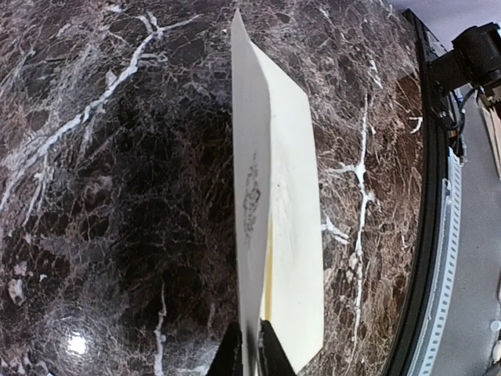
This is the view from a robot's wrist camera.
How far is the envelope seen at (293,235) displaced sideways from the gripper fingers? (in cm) 2.6 cm to the right to line up with the envelope seen at (293,235).
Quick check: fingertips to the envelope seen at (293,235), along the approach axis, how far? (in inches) Around 2.7 in forward.
